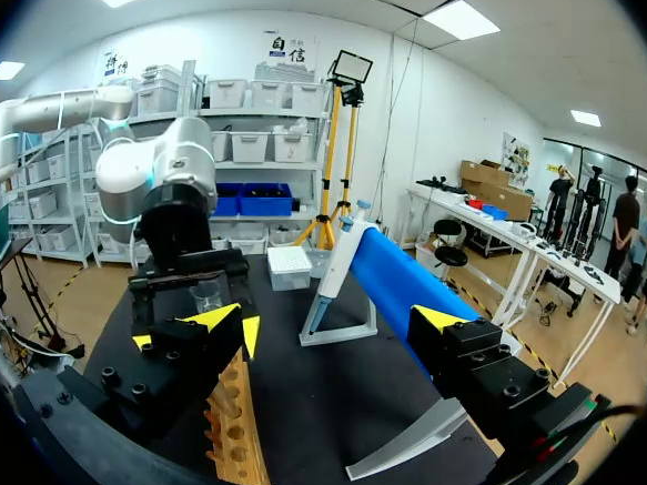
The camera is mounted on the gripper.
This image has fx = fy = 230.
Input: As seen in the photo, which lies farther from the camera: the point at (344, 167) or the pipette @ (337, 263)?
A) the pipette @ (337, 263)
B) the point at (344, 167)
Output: B)
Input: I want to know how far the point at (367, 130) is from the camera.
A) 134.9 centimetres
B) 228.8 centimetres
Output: B)
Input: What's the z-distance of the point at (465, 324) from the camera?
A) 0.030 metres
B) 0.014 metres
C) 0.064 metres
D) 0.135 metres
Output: C)
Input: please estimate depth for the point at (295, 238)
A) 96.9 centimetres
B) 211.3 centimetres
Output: B)
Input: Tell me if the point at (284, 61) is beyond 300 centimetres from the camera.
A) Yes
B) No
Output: B)
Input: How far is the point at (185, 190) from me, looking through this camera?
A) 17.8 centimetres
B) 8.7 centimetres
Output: A)
